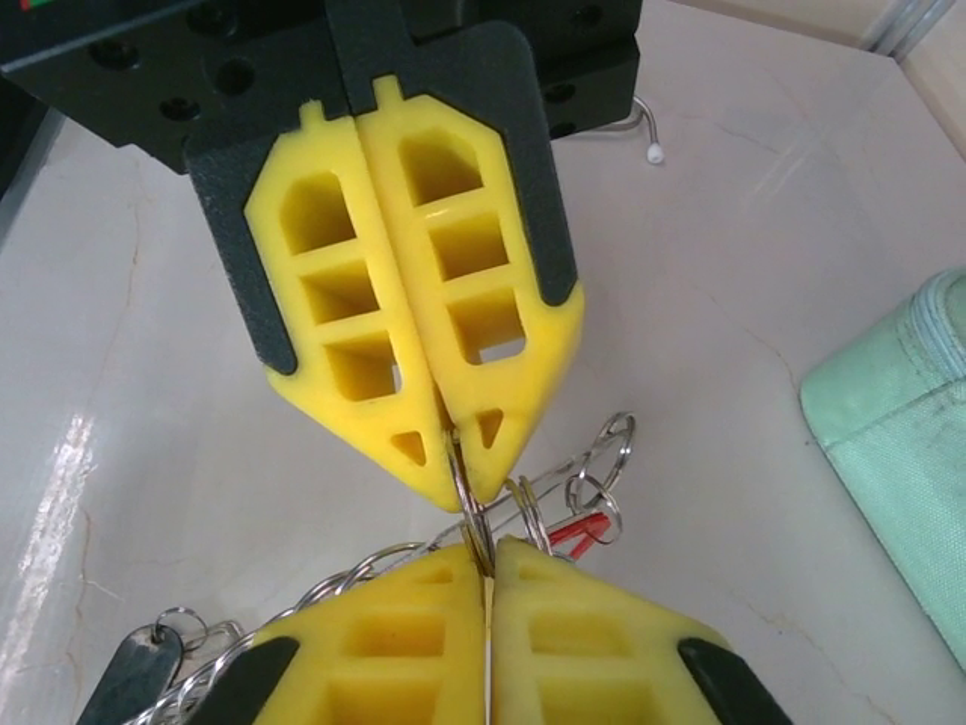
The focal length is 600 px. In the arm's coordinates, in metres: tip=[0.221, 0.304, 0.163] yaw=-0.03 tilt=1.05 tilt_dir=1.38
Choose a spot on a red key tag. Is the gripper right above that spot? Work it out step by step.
Red key tag: pixel (581, 527)
Spot straight below the gripper: (375, 664)
Offset right in the image ≈ 0.084 m
Offset up in the image ≈ 0.057 m
Image right, in the arm's axes = (cos(yaw), sin(yaw)) = (cos(-0.03), sin(-0.03)) = (1.000, -0.030)
Image up, in the arm's axes = (-sin(yaw), cos(yaw)) = (0.030, 1.000)
Move = offset right · image right + offset up · image up = 0.084 · (1.000, -0.030) + 0.057 · (0.030, 1.000) = (0.086, 0.054) m
Target = tip + move = (0.221, 0.304) + (0.086, 0.054) = (0.307, 0.358) m
Length of the move = √(0.086² + 0.054²) = 0.102 m
Lined up (within 0.02 m)? 0.102 ≥ 0.02, so no
